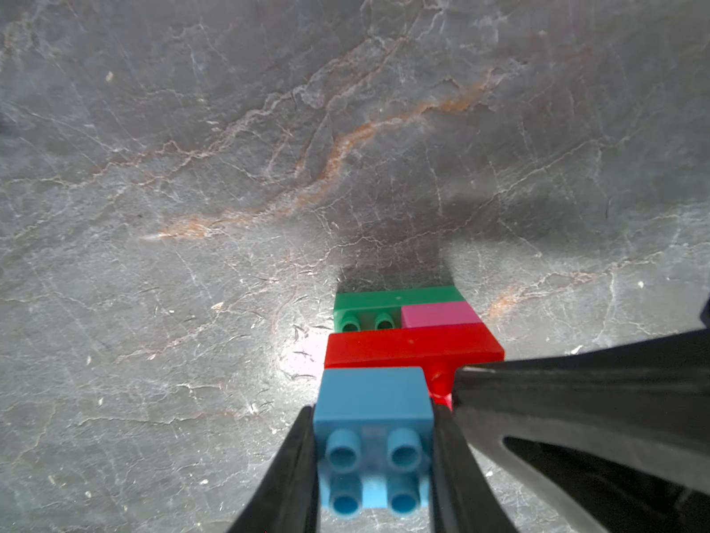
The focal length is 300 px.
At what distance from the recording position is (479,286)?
15.4 cm

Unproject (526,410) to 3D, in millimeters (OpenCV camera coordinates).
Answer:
(47, 36, 79)

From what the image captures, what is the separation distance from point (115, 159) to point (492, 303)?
0.193 metres

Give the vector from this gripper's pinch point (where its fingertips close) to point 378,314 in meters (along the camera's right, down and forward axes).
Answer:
(0.006, -0.028, 0.043)

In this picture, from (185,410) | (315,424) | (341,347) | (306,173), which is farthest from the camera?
(185,410)

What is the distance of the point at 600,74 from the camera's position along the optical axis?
0.126 metres

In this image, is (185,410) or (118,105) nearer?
(118,105)

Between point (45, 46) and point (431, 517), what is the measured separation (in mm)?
215

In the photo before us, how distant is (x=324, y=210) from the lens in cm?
14.4

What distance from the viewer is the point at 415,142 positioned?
0.443 ft

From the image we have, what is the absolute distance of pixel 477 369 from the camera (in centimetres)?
9.4

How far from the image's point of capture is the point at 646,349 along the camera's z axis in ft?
0.247

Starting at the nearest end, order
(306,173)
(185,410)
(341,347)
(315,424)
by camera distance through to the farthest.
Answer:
(315,424) < (341,347) < (306,173) < (185,410)

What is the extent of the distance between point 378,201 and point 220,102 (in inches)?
3.16

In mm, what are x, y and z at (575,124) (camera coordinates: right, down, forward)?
(103, -62, 132)

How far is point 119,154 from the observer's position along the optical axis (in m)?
0.138

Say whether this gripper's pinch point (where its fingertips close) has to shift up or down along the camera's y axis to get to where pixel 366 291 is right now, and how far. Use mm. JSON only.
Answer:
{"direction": "up", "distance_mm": 36}

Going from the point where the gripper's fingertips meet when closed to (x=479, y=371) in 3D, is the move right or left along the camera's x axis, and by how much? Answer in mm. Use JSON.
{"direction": "right", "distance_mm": 34}

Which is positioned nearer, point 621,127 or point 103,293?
point 621,127

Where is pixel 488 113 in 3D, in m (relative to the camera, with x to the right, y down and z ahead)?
(0.061, -0.065, 0.131)

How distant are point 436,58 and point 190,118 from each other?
110 millimetres

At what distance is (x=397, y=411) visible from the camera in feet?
0.261

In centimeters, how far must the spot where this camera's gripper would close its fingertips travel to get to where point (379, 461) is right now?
1.5

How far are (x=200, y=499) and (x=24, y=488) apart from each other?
102 mm

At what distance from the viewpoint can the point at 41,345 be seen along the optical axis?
0.542 feet

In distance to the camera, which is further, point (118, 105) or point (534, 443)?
point (118, 105)
